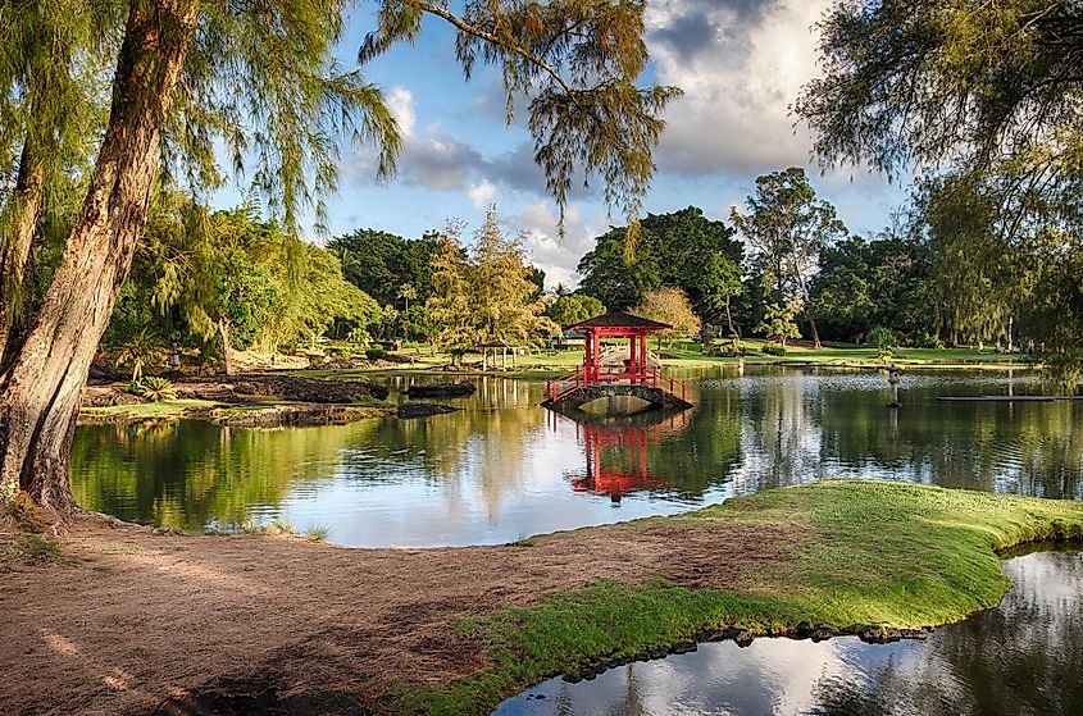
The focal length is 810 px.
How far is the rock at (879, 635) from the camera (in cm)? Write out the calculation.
Endpoints: (857, 634), (901, 633)
Physical size ≈ 33.9 cm
Apparent size = √((901 − 857)² + (634 − 633)²) = 44 px
Depth = focal length × physical size ÷ apparent size = 810 × 33.9 ÷ 44 = 624.1 cm
